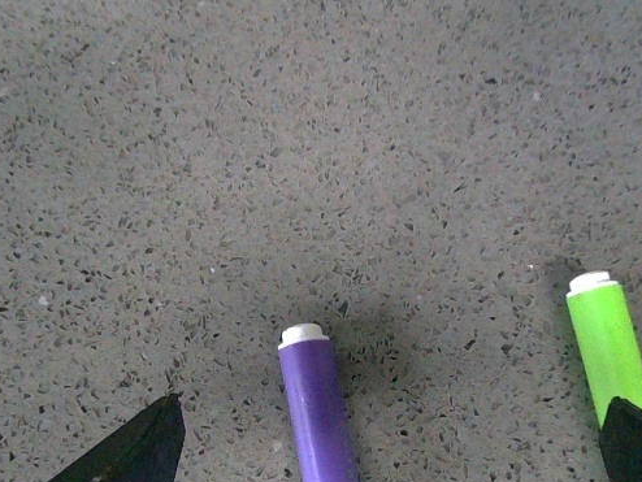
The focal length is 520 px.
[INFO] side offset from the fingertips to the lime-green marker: Right: 2.5 inches
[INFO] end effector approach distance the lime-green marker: 2.1 inches
